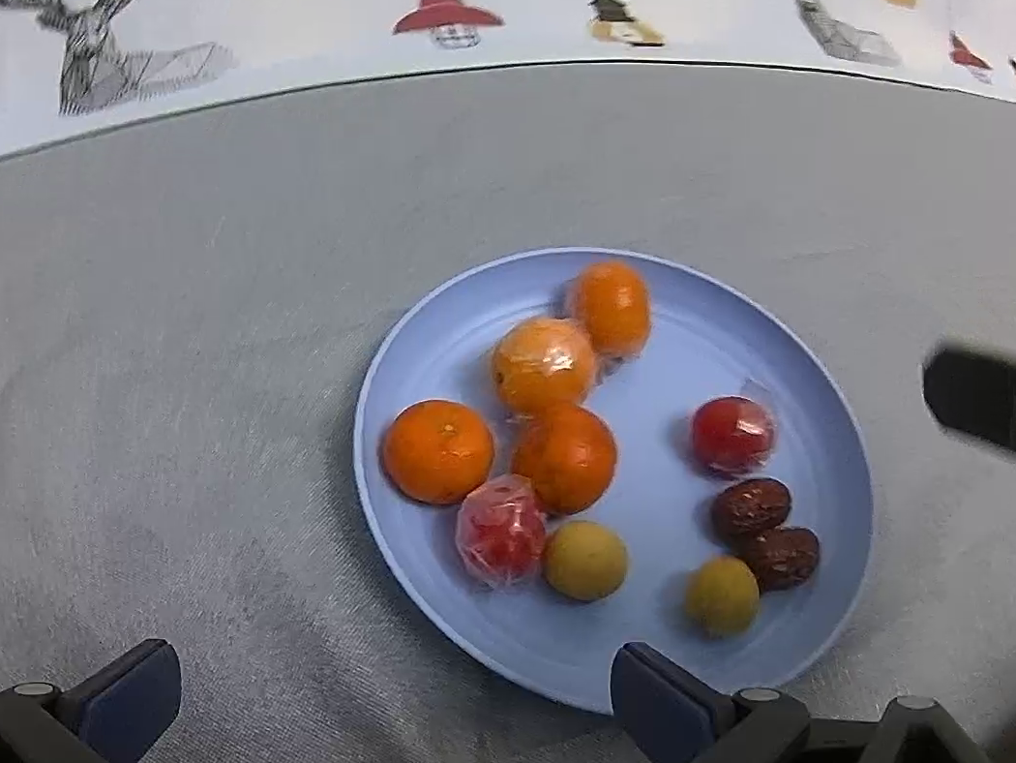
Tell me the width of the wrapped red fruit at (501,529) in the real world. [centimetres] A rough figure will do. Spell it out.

Three centimetres.

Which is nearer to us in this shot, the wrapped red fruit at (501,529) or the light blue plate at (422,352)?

The wrapped red fruit.

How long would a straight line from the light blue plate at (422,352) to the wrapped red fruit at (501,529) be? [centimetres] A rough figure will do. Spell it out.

Nine centimetres.

